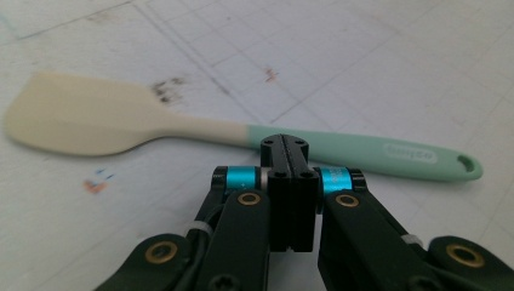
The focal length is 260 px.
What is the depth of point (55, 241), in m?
0.093
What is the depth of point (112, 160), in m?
0.110
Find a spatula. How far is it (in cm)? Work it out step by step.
Location: (365, 153)
Endpoints: (11, 105), (478, 178)
Apparent size = √((478 - 11)² + (178 - 105)²) = 473 px
True size ≈ 21.5 cm
Distance from the camera = focal length · true size / apparent size = 260 · 21.5 / 473 = 11.8 cm
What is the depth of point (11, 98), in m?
0.122
